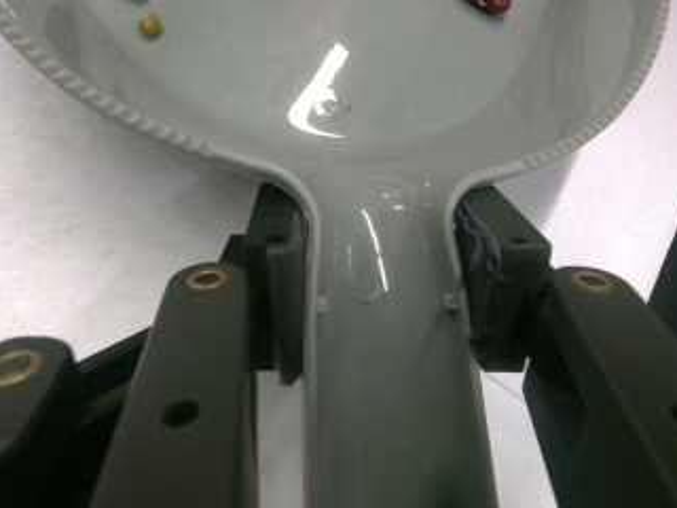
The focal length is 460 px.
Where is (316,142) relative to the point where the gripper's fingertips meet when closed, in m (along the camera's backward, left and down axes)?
(-0.002, 0.011, -0.022)

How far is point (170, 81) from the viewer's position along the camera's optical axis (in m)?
0.108

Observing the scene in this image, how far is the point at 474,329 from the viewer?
0.273 ft

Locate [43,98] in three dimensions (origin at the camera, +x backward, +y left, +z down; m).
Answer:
(-0.117, 0.075, -0.040)

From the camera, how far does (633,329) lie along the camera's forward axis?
6.4cm

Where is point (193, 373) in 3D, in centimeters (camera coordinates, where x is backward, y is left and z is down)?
(-5.6, 1.8, 1.5)

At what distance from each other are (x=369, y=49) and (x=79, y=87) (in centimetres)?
7.2

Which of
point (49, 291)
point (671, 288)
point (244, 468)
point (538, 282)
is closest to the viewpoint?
point (244, 468)

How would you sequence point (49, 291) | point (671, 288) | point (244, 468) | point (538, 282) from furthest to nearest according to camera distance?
point (671, 288)
point (49, 291)
point (538, 282)
point (244, 468)

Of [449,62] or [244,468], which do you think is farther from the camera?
[449,62]

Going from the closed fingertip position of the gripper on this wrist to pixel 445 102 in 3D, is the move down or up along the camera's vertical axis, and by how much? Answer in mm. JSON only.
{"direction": "up", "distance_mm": 35}

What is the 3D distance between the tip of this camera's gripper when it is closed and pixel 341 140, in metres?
0.023

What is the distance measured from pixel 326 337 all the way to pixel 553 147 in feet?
0.200

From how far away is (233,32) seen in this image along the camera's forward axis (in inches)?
4.52

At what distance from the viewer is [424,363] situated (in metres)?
0.080

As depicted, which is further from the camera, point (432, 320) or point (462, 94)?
point (462, 94)

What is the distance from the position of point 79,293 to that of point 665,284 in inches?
6.81

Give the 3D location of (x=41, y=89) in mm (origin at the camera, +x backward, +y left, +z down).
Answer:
(-117, 76, -42)

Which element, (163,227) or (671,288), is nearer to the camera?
(163,227)

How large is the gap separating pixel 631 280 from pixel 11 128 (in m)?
0.177

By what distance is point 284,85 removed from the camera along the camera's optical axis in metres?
0.114

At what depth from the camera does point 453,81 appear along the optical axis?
12.2cm

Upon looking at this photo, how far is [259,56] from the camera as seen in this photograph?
0.115 metres

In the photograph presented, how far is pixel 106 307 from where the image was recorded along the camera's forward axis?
0.108 m

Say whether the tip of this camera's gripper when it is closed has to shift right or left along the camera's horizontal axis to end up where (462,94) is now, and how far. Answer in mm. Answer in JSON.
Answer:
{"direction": "right", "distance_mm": 27}

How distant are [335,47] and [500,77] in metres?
0.046

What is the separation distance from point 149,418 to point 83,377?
2.0cm
